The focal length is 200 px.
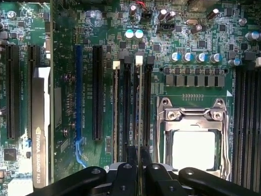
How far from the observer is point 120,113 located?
19.3 centimetres

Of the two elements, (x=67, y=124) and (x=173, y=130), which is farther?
(x=173, y=130)

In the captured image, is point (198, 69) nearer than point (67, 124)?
No

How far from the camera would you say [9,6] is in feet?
0.589

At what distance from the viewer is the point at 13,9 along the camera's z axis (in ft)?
0.591

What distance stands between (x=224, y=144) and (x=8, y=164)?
0.715ft

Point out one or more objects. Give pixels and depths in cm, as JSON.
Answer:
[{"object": "graphics card", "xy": [39, 135], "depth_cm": 12.2}, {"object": "CPU socket", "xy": [192, 142], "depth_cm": 19.6}]

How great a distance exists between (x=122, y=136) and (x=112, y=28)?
0.107 metres

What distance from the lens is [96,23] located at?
187mm

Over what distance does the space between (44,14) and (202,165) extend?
0.705 ft

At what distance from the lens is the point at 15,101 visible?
18.0 cm

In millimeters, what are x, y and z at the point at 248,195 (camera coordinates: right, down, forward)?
(48, 40, 83)

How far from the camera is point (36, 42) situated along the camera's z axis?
7.27 inches

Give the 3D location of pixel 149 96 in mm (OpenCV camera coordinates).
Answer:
(19, -2, 193)

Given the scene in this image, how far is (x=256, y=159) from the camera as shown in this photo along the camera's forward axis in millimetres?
208

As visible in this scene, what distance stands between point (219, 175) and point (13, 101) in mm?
214

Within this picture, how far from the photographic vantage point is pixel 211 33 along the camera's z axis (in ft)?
0.645

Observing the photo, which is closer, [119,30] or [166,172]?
[166,172]
